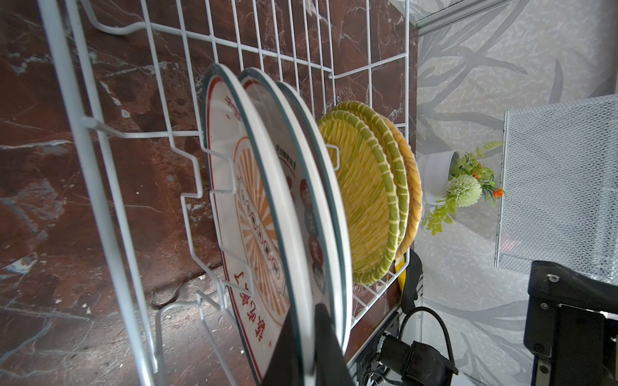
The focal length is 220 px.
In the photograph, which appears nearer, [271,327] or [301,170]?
[301,170]

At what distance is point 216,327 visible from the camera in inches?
9.71

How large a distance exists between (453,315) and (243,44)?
897 millimetres

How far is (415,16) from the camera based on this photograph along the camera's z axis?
1.985ft

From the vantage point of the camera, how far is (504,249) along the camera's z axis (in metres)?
0.537

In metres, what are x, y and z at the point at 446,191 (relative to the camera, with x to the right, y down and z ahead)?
(0.299, -0.001, 0.470)

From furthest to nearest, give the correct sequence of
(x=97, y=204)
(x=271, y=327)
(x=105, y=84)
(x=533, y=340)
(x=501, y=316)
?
(x=501, y=316) > (x=533, y=340) > (x=105, y=84) > (x=271, y=327) > (x=97, y=204)

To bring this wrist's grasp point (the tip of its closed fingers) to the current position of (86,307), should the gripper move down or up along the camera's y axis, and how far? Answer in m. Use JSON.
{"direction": "down", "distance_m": 0.034}

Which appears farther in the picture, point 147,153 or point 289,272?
point 147,153

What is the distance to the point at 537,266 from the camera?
0.196 metres

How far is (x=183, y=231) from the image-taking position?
216mm

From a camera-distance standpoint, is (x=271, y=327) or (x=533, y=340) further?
(x=533, y=340)

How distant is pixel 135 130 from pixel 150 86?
3.9 cm

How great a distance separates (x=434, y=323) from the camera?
75.3cm

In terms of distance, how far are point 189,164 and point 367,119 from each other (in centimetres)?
18.0

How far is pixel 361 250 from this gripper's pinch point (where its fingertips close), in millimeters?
149

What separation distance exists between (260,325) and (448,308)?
80.1 centimetres

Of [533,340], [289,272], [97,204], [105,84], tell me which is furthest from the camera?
[533,340]

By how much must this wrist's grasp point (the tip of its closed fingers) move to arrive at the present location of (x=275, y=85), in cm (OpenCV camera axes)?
(-1.5, -9.6, 0.5)

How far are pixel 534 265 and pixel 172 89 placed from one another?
36.6 centimetres

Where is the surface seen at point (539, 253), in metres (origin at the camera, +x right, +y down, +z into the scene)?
(0.563, 0.140, 0.526)

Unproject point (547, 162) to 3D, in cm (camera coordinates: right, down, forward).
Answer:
(56.6, -6.6, 51.2)

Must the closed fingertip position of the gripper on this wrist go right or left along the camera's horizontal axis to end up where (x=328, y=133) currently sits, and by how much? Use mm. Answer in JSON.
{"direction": "right", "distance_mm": 23}

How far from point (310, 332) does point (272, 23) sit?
12.42 inches

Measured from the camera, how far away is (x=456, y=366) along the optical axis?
0.727 m

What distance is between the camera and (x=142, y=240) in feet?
0.633

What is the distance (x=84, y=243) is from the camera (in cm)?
16.8
